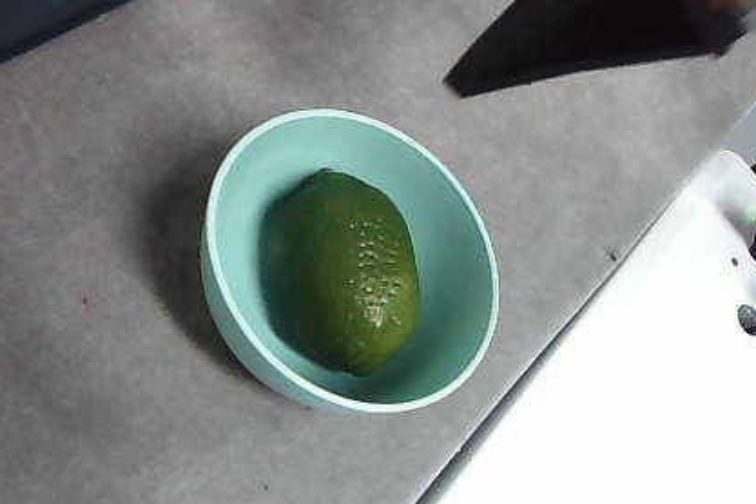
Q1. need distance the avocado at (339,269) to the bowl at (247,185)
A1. 5.3 centimetres.

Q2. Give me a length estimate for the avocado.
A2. 7.9 centimetres.

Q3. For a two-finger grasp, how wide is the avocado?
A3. 5.6 centimetres.

